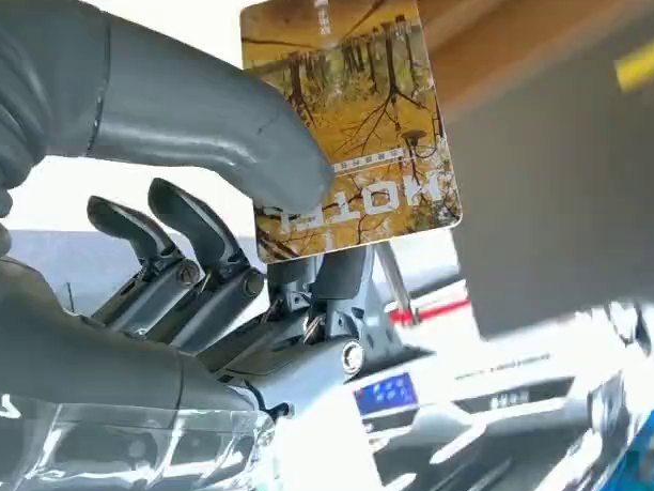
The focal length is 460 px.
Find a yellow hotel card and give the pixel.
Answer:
(351, 119)

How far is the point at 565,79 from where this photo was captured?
307 millimetres

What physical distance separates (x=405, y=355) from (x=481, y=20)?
148.6 cm

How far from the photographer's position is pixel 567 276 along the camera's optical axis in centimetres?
29.4

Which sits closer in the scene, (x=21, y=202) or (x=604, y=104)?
(x=604, y=104)

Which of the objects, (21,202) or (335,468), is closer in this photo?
(21,202)

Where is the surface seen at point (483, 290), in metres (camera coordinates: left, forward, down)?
(-0.112, 0.329, 0.032)

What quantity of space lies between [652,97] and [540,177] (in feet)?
0.247

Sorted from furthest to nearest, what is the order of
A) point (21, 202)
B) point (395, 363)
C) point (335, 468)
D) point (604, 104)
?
point (335, 468), point (395, 363), point (21, 202), point (604, 104)

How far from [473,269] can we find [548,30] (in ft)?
0.588

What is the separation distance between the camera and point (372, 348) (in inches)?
60.32

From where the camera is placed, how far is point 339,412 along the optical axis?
12.286 feet

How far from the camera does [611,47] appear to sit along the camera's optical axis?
29.0cm

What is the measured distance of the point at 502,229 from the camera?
324mm

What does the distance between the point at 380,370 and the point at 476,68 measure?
136.4cm

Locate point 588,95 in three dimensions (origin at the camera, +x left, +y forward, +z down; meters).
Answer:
(-0.169, 0.297, -0.097)

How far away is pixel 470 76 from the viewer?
0.212 meters

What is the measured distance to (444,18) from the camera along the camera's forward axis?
19.3 centimetres
